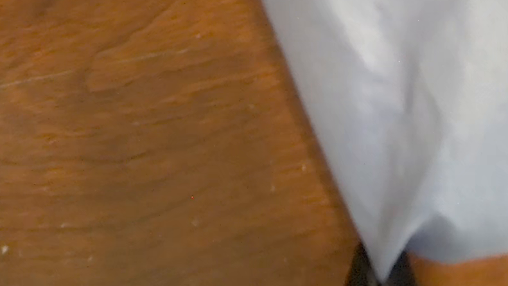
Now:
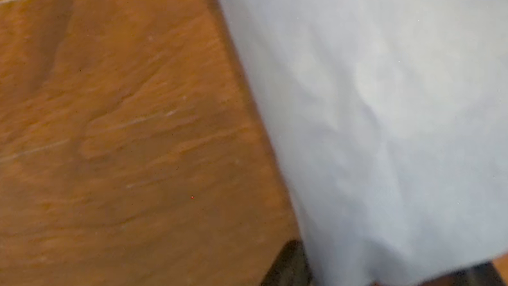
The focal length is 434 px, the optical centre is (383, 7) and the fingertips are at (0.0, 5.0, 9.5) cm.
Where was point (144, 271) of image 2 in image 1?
[149, 210]
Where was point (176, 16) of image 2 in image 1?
out of view
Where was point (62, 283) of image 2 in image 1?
[64, 215]
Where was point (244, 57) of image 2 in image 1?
[270, 5]
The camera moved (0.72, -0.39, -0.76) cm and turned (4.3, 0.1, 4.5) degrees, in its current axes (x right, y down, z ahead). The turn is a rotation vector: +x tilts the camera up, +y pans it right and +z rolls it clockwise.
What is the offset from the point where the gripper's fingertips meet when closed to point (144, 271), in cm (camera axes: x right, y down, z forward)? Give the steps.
Match in image 1: (149, 210)
Lens distortion: small
Without the rotation = (149, 210) rotated by (-4.3, -0.1, -4.5) degrees = (157, 270)
Parallax in x = 157 − 144 = 13 px
Pixels from centre = 157 − 383 = -226 px
Depth = (focal length × move right − pixels from centre × move ahead) / parallax = (434 × 0.72 − (-226) × (-0.76)) / 13 = (312.48 − 171.76) / 13 = 140.72 / 13 = 10.8 cm
Right of the camera ≈ -6.0 cm
Down from the camera ≈ 6.2 cm
From the fingertips = (right, down, depth) − fingertips = (-6.0, 6.2, 10.8) − (0.0, 5.0, 9.5) = (-6.0, 1.2, 1.3) cm
Is that point where the fingertips would close? no
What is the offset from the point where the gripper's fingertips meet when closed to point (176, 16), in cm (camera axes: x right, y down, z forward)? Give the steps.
Match in image 1: out of view, so can't triangulate
Depth ≈ 11.3 cm
Right of the camera = (x − centre x) × depth / focal length = (176 − 383) × 11.3 / 434 = -5.4 cm
Down from the camera = (y − centre y) × depth / focal length = (16 − 7) × 11.3 / 434 = 0.2 cm
From the fingertips = (right, down, depth) − fingertips = (-5.4, 0.2, 11.3) − (0.0, 5.0, 9.5) = (-5.4, -4.8, 1.8) cm
Is that point where the fingertips would close? no
